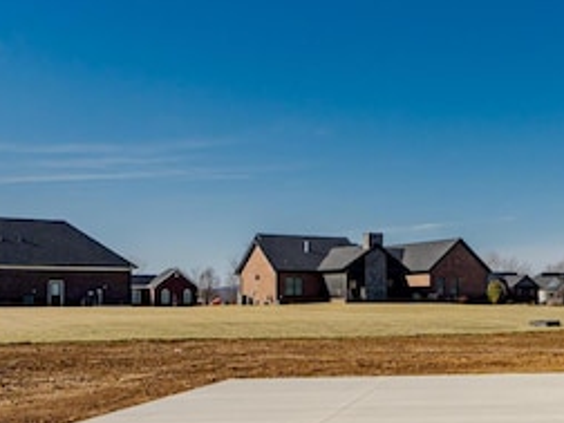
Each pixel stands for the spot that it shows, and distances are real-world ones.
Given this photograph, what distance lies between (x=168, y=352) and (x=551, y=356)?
1126cm

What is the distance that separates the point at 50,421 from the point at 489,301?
6197 centimetres

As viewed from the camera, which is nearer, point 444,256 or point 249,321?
point 249,321

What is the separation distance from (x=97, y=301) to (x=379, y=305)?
20.5m

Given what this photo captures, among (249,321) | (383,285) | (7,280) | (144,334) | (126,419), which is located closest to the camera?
(126,419)

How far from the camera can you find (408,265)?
72.2 m

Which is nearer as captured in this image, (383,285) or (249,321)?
(249,321)

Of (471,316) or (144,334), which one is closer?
(144,334)

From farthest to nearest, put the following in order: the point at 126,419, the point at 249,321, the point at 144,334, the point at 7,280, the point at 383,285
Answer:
the point at 383,285 > the point at 7,280 > the point at 249,321 > the point at 144,334 > the point at 126,419

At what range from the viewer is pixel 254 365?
63.7ft

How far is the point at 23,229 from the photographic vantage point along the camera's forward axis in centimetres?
6162

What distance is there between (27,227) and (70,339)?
34999mm

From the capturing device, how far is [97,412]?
11.5 metres

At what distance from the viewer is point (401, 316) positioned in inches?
1673

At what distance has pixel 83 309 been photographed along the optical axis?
4841 cm

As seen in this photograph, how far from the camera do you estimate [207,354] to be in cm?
2337

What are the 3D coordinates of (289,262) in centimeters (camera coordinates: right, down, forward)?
(88, 456, 6963)

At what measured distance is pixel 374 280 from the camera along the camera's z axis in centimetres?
6844

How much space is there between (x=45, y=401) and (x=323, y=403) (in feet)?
16.5

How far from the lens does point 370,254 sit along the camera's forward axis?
2705 inches

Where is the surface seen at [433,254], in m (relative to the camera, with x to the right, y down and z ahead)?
(13.79, 3.91, 70.88)

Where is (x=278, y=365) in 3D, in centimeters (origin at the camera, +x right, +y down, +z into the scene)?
(-3, 375, 1928)

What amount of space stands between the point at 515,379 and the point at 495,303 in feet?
181
